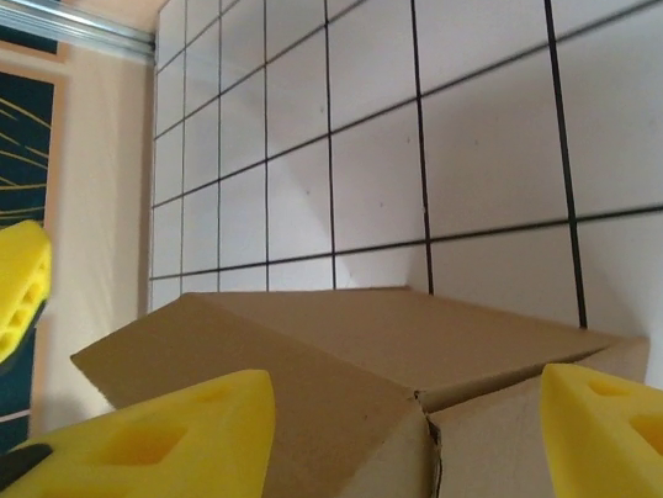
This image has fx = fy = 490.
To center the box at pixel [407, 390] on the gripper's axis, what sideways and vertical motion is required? 0.1cm to the right; 2.5cm down.
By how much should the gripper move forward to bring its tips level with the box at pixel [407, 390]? About 2.5cm.
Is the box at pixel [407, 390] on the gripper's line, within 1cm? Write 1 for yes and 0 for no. 0
